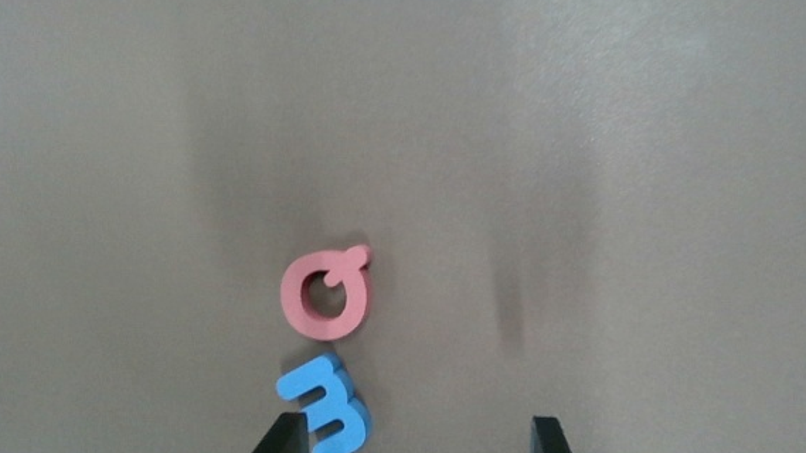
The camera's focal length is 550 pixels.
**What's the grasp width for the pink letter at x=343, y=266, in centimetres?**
Looks like 3.2 cm.

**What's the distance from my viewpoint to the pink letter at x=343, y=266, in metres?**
0.197 m.

